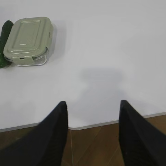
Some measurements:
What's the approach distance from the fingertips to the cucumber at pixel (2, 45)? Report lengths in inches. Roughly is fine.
13 inches.

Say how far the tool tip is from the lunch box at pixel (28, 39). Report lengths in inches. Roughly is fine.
14 inches.

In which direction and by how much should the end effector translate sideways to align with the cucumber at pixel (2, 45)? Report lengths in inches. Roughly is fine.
Left 9 inches.

